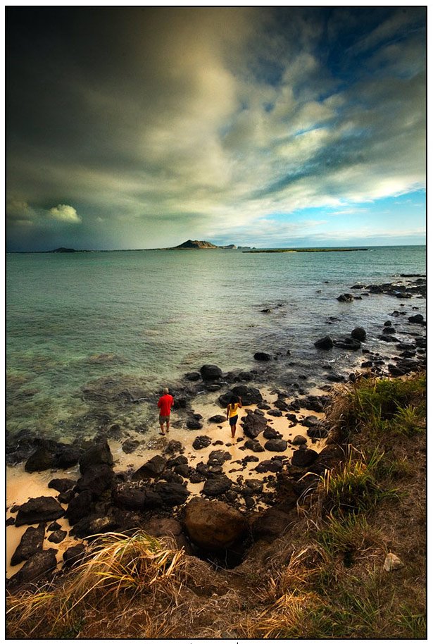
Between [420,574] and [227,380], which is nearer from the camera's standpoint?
[420,574]

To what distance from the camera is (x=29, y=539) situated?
7020mm

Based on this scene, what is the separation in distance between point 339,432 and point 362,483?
227 cm

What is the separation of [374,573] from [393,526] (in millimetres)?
795

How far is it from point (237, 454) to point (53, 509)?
550 cm

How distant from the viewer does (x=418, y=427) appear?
562cm

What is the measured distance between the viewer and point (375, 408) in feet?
21.5

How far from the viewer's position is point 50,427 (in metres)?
12.1

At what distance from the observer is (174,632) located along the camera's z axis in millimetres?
3531

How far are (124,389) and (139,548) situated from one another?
37.3 ft

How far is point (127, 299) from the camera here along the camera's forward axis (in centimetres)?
4178

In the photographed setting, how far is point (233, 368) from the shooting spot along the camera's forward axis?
683 inches

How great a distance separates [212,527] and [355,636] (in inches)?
132

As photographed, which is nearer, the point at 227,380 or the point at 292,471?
the point at 292,471

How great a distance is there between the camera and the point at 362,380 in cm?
782

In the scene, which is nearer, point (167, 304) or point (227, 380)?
point (227, 380)

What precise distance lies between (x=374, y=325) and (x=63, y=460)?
25.2 metres

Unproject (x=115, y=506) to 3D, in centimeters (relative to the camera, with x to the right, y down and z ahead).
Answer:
(-276, 507, 789)

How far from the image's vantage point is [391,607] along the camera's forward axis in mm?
3311

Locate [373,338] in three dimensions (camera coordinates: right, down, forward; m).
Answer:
(11.97, 1.26, 21.95)

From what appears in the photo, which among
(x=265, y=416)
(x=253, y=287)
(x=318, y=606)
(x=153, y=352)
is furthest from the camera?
(x=253, y=287)

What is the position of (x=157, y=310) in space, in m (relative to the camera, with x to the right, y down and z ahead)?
(-7.07, -1.39, 34.41)

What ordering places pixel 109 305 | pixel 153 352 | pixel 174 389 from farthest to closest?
1. pixel 109 305
2. pixel 153 352
3. pixel 174 389
